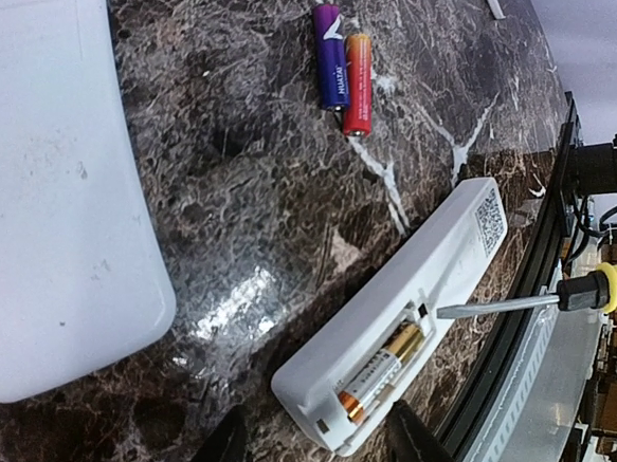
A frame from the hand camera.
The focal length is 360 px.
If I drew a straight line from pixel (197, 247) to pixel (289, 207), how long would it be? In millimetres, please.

34

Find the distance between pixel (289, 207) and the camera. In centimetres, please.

11.7

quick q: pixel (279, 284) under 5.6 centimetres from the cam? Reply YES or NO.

NO

